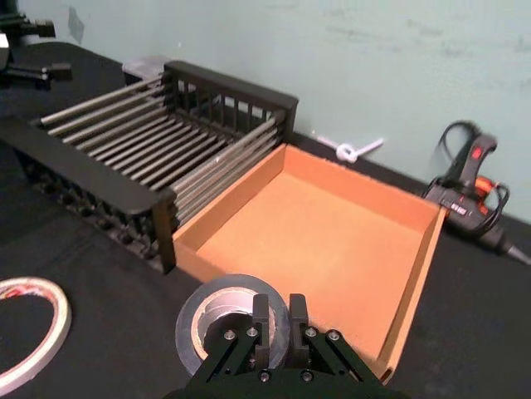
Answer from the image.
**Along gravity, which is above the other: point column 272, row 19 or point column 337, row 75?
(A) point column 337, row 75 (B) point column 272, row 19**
B

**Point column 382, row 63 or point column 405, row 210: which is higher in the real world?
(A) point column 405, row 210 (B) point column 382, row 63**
B

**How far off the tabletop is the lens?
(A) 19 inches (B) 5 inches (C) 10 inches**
C

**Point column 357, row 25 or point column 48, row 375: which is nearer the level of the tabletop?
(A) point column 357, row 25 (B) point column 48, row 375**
B

